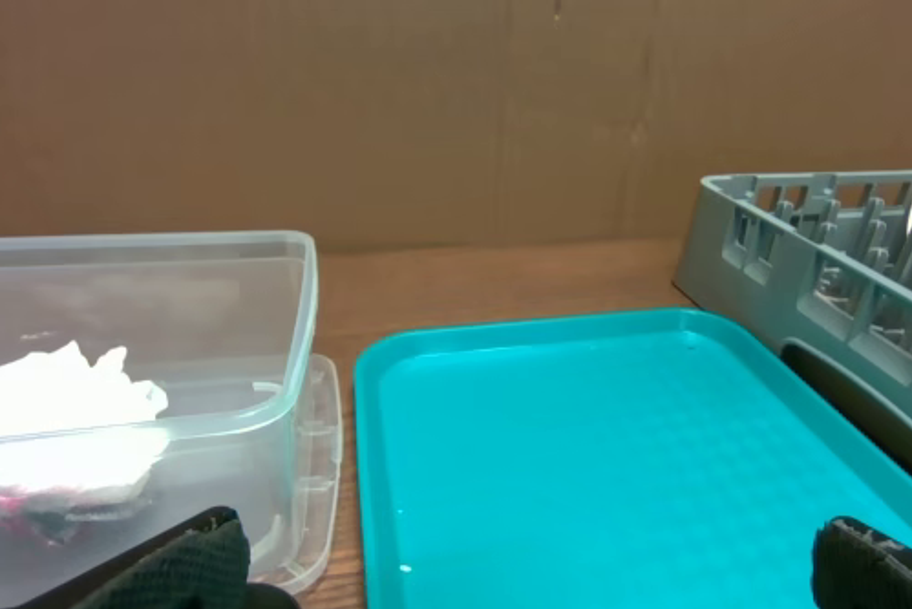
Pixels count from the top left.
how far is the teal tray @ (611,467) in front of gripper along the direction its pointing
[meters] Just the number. 0.209
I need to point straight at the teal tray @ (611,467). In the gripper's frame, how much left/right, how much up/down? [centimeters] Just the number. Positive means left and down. [-4.6, 15.4]
